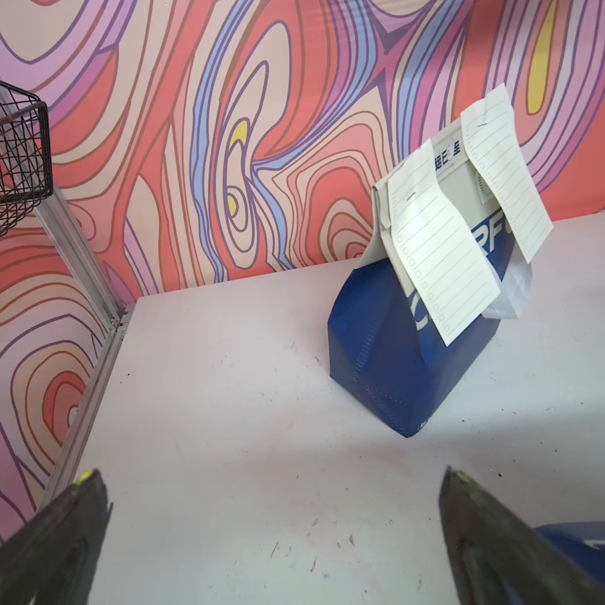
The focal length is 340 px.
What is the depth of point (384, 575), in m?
0.29
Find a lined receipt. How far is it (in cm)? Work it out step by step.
Pixel: (494, 152)
Edges: (479, 100), (532, 258)
Size in pixels = sqrt((532 - 479)**2 + (258 - 100)**2) = 167 px
Real size ~ 14.0 cm
Distance = focal length * real size / size in pixels = 340 * 14.0 / 167 = 28.5 cm
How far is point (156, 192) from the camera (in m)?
0.54
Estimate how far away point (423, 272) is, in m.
0.26
